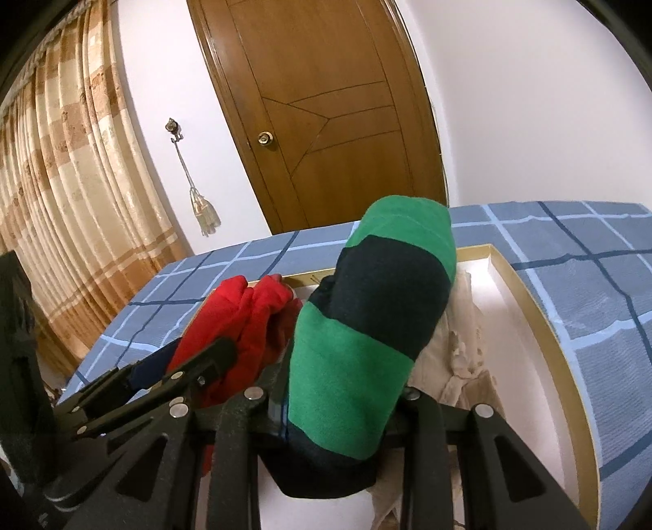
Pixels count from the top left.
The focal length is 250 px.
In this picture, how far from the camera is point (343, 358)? About 8 cm from the camera.
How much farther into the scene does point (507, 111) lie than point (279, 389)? Point (507, 111) is farther by 43 cm.
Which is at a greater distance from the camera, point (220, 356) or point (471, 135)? Point (471, 135) is more distant.
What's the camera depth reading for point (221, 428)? Around 6 cm.
